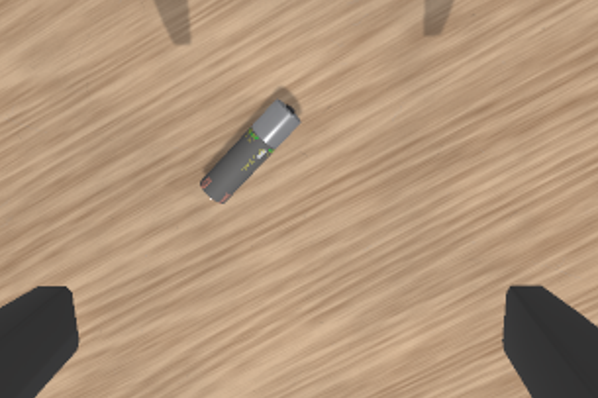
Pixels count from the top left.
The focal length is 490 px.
> By how much, and which way, is the battery off to the side of the gripper?
From here, 2.5 centimetres left.
> The point at (x=418, y=30), left of the hand or right of it?
Going by the photo, right.
> I'm aiming for the point at (x=204, y=322): left or right from here?
Confirmed: left.
> Find the distance between the battery and the camera.
The camera is 20.4 centimetres from the battery.
> how far forward must the claw go to be level with the point at (x=204, y=322)
Close to 12.2 centimetres.
